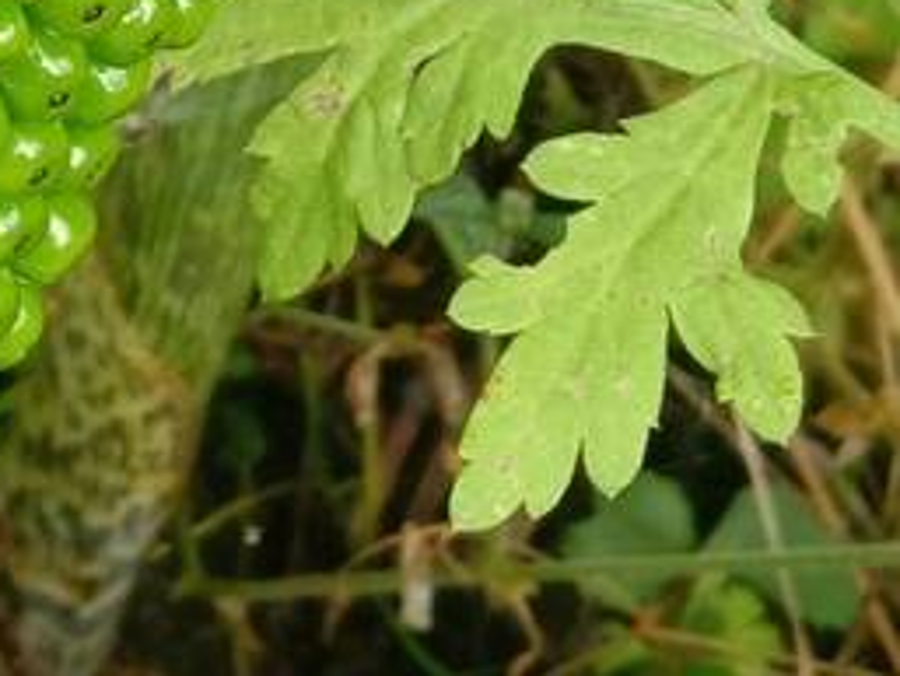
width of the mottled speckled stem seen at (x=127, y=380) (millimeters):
13
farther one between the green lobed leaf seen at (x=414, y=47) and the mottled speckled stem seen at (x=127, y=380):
mottled speckled stem
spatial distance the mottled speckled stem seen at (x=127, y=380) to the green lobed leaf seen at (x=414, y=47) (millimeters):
53
